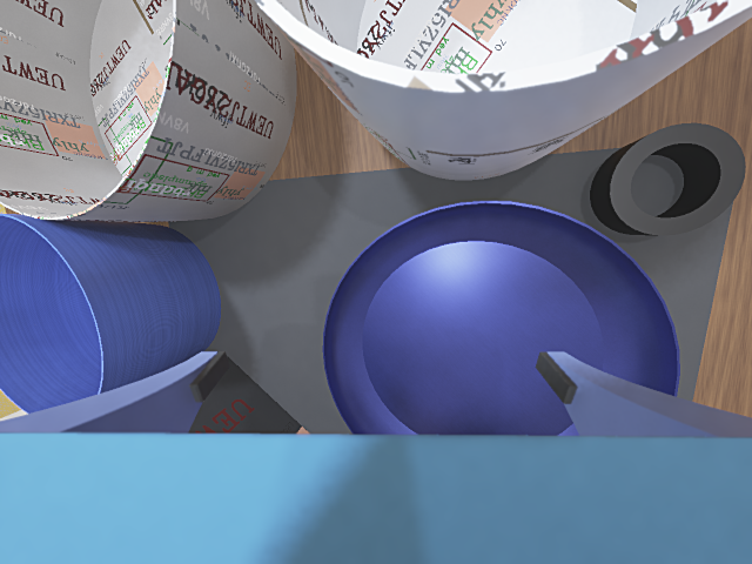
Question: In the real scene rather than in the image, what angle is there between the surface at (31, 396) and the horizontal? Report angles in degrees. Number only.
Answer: 90

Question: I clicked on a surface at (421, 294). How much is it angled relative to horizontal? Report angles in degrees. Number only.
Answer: 0

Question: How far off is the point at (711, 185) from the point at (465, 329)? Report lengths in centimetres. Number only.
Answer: 12.9

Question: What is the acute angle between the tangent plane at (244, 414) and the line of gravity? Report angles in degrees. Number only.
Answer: 0

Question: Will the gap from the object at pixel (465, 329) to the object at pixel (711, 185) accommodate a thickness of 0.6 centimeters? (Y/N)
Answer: Y

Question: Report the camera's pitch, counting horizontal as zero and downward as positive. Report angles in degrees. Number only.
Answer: 72

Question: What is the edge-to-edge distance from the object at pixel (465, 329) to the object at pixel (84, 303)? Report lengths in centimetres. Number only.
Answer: 10.4

